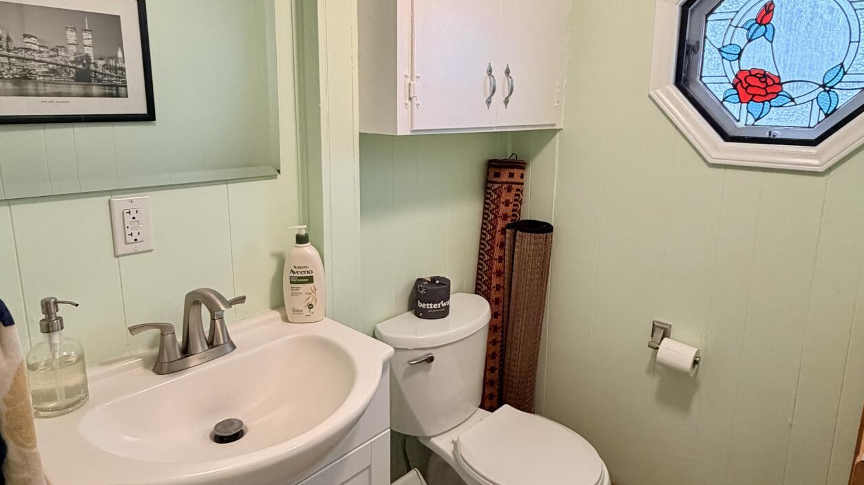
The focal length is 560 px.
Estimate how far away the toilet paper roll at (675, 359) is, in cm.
166.1
